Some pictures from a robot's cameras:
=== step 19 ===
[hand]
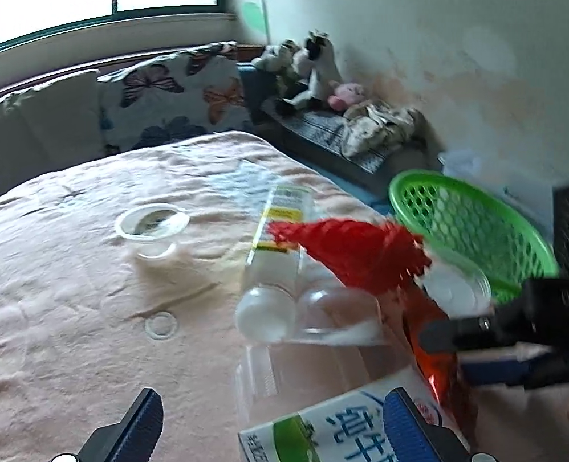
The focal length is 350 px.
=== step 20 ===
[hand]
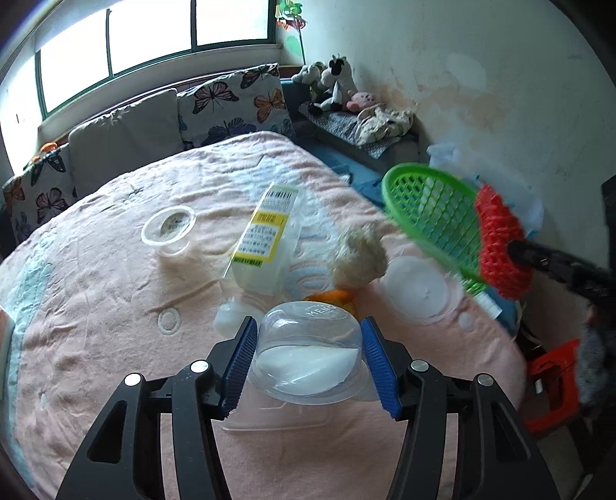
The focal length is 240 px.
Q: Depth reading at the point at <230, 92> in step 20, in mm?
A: 859
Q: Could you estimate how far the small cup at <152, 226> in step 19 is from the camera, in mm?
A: 327
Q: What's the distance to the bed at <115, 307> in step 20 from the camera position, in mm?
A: 192
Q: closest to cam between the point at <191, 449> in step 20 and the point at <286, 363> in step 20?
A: point at <191, 449> in step 20
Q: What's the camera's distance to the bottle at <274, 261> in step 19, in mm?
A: 243
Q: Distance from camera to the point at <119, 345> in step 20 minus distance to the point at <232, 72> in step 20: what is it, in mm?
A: -968
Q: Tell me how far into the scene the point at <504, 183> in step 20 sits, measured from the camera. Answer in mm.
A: 654
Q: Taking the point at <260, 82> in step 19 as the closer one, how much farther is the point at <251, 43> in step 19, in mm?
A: 358
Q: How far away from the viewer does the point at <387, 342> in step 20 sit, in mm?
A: 97
